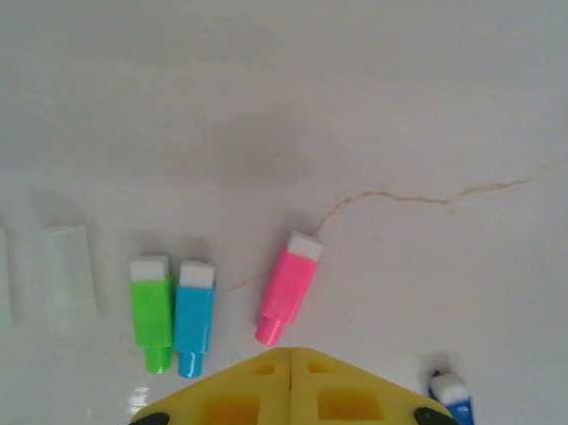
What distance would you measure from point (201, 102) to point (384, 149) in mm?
65

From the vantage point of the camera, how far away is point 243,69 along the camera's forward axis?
13.2 cm

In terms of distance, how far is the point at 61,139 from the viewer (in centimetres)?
13.1

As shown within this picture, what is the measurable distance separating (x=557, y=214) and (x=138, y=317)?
158 mm

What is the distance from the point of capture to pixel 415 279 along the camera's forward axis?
0.149m

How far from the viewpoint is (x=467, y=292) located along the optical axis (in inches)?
5.95

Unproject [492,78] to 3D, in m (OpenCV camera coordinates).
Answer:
(0.073, -0.047, 0.138)

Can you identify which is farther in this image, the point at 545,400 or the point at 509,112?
the point at 545,400

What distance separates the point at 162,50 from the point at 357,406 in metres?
0.118

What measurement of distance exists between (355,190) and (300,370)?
0.078 metres

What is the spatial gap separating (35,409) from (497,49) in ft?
0.699

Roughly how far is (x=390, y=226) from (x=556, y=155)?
0.067 meters

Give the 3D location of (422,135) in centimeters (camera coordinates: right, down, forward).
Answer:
(4.9, -2.7, 14.0)

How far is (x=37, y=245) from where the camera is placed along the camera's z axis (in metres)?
0.136

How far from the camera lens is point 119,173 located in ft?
0.440

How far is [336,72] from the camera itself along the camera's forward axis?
134 millimetres

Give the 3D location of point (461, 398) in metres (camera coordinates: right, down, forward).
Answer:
(0.068, 0.071, 0.148)

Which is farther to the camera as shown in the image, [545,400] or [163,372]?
[545,400]

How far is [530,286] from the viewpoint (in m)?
0.153

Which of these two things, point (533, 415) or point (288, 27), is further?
point (533, 415)

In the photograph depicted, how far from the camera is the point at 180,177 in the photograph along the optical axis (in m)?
0.136
